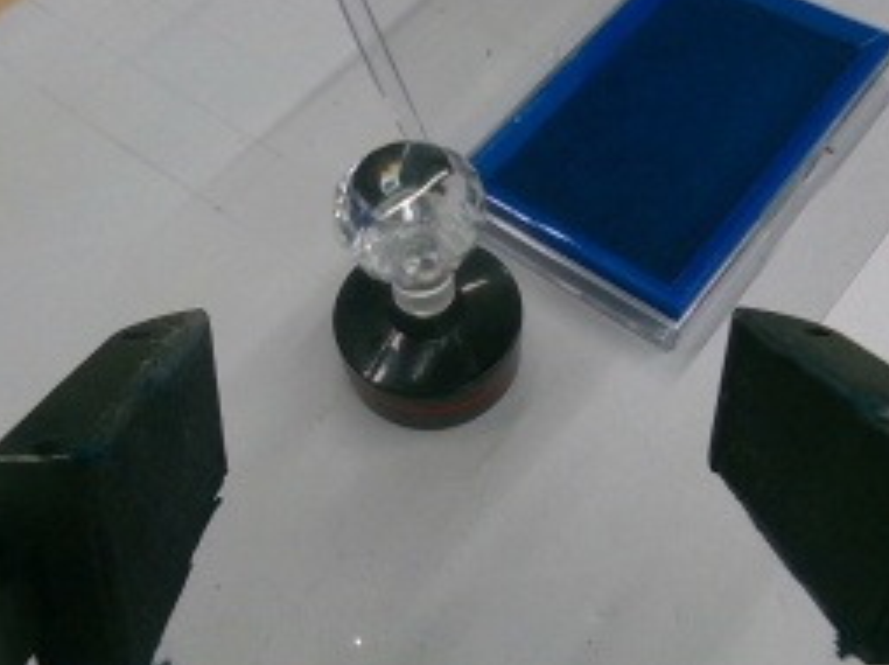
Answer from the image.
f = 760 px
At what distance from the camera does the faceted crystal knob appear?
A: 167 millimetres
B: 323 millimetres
A

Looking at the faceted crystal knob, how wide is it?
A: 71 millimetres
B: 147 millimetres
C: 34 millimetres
C

